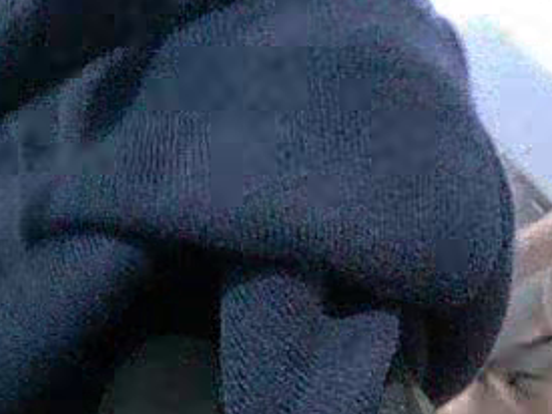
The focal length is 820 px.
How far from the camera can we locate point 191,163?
0.256 ft

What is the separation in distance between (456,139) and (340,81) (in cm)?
1.2

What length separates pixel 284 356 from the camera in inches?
2.54

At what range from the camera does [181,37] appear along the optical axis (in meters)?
0.090

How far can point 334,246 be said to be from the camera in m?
0.070

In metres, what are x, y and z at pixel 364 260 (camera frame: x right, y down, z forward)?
(0.007, 0.005, 0.070)

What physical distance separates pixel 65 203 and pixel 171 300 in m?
0.017

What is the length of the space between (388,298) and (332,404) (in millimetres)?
14

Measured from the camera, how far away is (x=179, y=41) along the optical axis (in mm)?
90

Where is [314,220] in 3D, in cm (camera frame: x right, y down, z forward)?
(0.3, 0.1, 7.1)

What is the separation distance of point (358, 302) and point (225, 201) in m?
0.015

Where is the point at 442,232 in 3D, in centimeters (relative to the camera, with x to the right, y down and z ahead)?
(1.5, 0.2, 7.4)

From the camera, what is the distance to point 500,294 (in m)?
0.088

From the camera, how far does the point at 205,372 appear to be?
0.067m

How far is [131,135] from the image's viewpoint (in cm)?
8.4

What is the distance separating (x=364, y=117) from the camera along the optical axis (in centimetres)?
7.8
